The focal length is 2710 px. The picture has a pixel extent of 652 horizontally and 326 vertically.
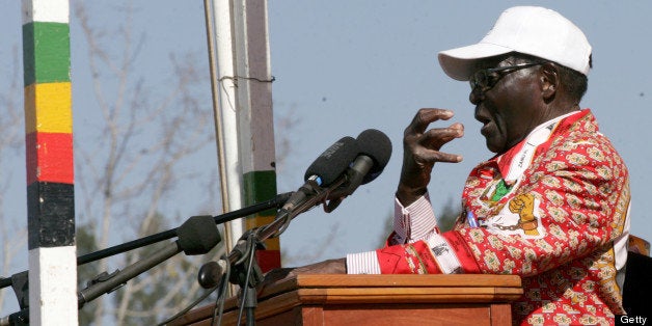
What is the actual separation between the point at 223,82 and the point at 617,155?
2.40 meters

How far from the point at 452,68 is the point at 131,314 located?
805 inches

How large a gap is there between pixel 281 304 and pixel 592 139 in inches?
62.6

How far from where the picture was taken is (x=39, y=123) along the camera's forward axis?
604 centimetres

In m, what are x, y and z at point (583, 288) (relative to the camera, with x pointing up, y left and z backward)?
(-0.34, -0.71, -7.46)

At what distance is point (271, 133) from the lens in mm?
9648

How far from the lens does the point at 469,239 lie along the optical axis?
22.9 feet

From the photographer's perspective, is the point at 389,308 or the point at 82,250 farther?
the point at 82,250

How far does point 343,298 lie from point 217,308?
32cm

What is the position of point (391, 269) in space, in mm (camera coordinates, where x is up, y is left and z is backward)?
(-274, -170, -6988)

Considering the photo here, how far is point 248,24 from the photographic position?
9.74 meters

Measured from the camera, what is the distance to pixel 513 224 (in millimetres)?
7105

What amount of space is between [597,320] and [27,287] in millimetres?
1728

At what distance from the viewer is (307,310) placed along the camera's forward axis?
6184mm

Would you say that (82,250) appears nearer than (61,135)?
No

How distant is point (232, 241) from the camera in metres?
9.80

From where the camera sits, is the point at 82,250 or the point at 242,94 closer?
the point at 242,94

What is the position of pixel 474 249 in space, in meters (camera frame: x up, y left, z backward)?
(-0.22, -0.38, -6.92)

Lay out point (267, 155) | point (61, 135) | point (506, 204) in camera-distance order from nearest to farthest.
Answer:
point (61, 135) → point (506, 204) → point (267, 155)

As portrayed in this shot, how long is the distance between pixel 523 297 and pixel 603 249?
27 cm

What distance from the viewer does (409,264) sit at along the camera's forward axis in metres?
6.99

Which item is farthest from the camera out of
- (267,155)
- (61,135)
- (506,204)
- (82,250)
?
(82,250)

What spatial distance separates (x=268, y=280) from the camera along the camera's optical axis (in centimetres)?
670
